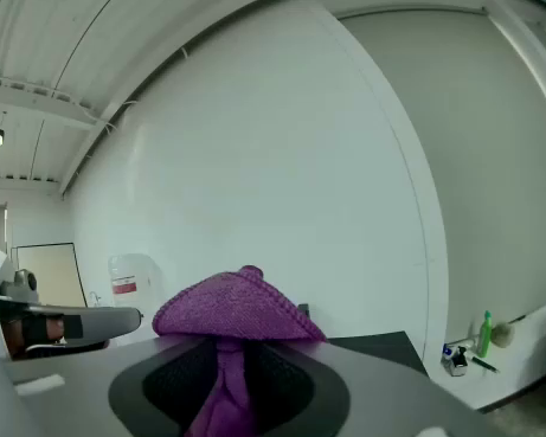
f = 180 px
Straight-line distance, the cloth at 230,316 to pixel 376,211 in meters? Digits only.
0.741
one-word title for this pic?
Cleaning
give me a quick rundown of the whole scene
A gripper is holding a bunched-up purple cloth in front of a big plain white panel or wall. On the right there's a white ledge with a green bottle and a few other small items on it. A white ceiling with beams shows at the upper left.
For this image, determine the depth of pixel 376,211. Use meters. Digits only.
0.681
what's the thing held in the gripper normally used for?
wiping and cleaning
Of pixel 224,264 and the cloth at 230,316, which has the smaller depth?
cloth at 230,316
